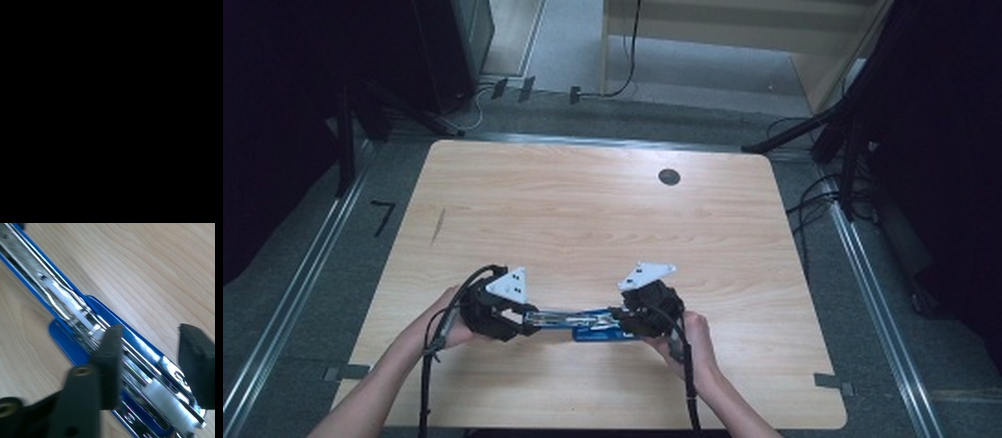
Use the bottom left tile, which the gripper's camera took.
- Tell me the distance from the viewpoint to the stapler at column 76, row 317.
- 142 mm
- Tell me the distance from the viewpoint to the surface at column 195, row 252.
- 187 mm
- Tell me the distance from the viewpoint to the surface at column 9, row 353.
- 171 mm
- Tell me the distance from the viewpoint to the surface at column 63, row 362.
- 163 mm
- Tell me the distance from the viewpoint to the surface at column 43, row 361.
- 165 mm
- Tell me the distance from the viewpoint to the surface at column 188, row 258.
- 185 mm
